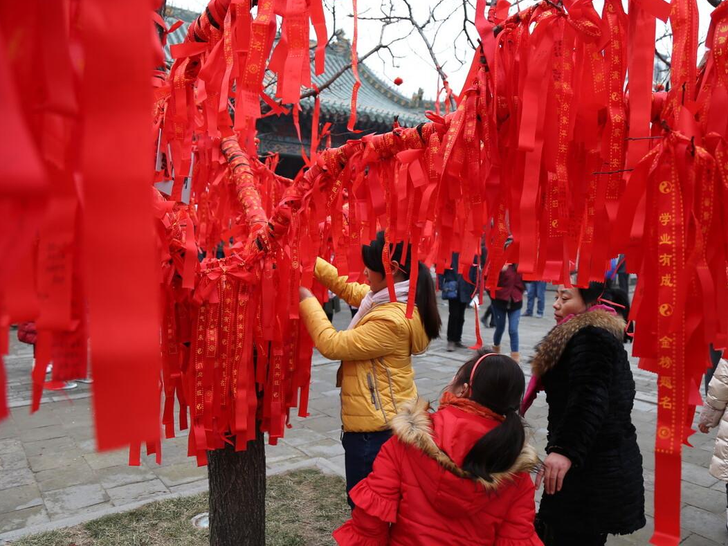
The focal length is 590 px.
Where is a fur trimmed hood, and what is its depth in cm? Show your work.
Position in the image: (424, 441)
Endpoints: (393, 420), (529, 471)
Size in the image = √((529 - 393)² + (471 - 420)²) = 145 px
Physical size ≈ 40.9 cm
Distance from the camera = focal length · physical size / size in the image = 590 · 40.9 / 145 = 166.4 cm
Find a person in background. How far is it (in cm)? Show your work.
Position in the image: (374, 345)
Endpoints: (351, 504), (383, 233)
Size in the image = √((383 - 351)² + (504 - 233)²) = 273 px
Physical size ≈ 103.9 cm
Distance from the camera = focal length · physical size / size in the image = 590 · 103.9 / 273 = 224.5 cm
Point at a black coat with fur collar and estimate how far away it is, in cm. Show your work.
Position in the image: (592, 426)
Endpoints: (582, 313), (602, 531)
Size in the image = √((602 - 582)² + (531 - 313)²) = 219 px
Physical size ≈ 74.3 cm
Distance from the camera = focal length · physical size / size in the image = 590 · 74.3 / 219 = 200.2 cm
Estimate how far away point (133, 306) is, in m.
0.70
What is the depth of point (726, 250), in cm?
109.3
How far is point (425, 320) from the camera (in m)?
2.29
